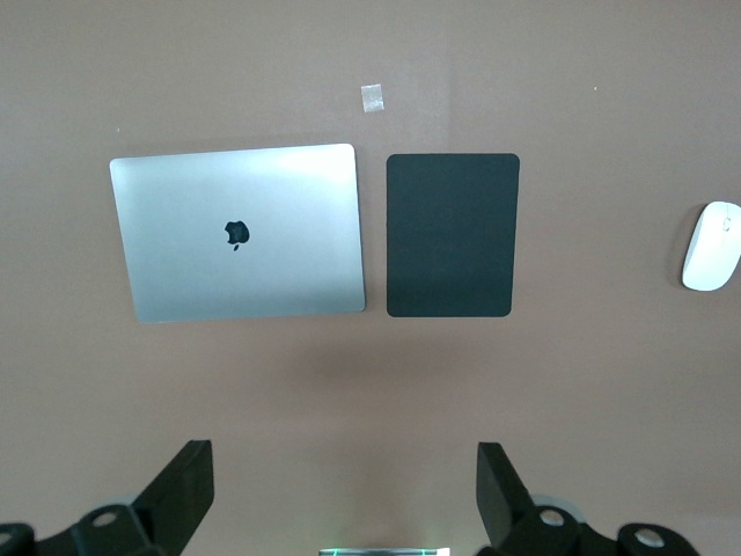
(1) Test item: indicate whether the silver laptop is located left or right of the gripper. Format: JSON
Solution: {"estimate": "left"}
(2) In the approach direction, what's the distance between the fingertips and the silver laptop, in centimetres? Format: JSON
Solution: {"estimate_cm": 40.5}
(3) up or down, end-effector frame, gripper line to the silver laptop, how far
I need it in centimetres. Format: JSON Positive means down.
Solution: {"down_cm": -8.8}
